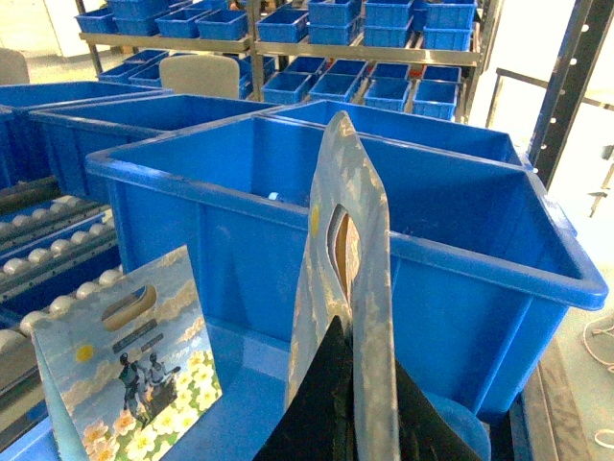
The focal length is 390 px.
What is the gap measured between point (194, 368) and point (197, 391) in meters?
0.024

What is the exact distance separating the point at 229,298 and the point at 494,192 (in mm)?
454

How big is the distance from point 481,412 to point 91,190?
795 millimetres

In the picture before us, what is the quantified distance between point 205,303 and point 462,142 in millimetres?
670

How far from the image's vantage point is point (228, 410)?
356mm

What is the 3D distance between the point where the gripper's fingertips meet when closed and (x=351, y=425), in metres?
0.035

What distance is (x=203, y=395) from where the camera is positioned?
348mm

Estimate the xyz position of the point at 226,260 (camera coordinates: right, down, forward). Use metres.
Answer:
(-0.084, 0.022, 0.367)

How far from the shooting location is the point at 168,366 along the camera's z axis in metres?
0.311

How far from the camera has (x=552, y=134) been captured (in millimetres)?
674

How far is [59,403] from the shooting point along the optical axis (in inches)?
9.44

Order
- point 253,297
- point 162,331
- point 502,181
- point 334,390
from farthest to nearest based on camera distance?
point 502,181 > point 253,297 > point 162,331 > point 334,390

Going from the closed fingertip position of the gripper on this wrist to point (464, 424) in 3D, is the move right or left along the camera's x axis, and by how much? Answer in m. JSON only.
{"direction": "right", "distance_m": 0.123}

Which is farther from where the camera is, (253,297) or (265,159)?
(265,159)

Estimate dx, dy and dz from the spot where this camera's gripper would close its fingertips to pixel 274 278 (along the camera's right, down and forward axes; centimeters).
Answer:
(-4.6, 1.5, 25.6)

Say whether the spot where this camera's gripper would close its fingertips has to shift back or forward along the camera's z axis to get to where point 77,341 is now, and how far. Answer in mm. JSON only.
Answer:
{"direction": "forward", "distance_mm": 140}

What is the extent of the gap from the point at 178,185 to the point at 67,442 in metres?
0.213

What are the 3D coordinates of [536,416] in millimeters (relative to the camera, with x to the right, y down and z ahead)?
(204, 164, 348)

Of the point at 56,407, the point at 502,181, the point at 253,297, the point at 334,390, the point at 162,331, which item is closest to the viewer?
the point at 334,390

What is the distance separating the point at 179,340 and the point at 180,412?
0.065m

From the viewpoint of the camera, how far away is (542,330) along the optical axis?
0.970 ft

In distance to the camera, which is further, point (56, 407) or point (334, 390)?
point (56, 407)

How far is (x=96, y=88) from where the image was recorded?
993mm

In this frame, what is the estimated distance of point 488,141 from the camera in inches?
31.93

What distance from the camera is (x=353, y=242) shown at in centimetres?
11.3

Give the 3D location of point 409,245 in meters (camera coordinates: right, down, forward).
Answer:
(0.074, 0.006, 0.300)
